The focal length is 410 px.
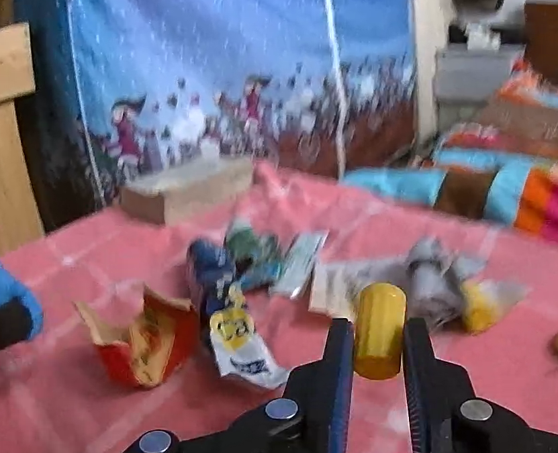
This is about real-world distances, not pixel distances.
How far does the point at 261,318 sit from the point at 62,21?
29.98 inches

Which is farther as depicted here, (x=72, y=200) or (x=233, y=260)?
(x=72, y=200)

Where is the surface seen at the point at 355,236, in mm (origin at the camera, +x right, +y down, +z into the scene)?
(57, 8, 304)

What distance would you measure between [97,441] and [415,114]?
6.093ft

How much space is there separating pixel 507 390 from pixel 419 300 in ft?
0.202

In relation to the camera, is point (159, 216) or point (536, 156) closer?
point (159, 216)

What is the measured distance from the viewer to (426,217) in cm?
31.9

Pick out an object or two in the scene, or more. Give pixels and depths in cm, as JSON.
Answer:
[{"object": "blue fabric wardrobe", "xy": [215, 11], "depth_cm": 86.5}, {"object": "paper packet", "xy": [339, 286], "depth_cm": 23.3}, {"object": "blue-white packet", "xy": [235, 333], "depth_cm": 18.0}, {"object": "book", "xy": [184, 192], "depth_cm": 38.3}, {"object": "red wrapper", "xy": [144, 336], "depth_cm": 19.0}, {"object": "grey wad", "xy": [430, 276], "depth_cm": 19.9}]

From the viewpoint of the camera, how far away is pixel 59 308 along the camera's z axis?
10.44 inches

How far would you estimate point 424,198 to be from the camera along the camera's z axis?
0.555 meters

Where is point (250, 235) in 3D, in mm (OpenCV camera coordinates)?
(-19, 6, 279)

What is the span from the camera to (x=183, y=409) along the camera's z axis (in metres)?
0.171

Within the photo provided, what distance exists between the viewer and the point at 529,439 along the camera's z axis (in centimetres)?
5.7

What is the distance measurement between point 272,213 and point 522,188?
351 mm

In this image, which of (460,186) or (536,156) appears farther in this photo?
(536,156)

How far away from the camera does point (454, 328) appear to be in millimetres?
188

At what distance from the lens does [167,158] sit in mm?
871

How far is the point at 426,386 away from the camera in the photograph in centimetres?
8.1
